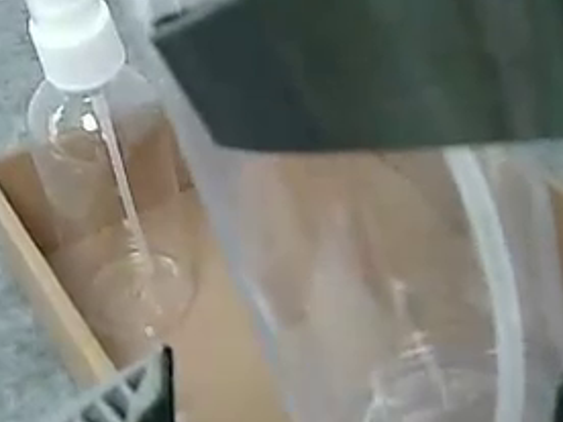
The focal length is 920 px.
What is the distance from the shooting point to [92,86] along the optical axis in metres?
0.29

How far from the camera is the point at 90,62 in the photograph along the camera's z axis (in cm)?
28.4

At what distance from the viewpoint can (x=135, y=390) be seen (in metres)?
0.12

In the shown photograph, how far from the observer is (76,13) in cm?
27.4
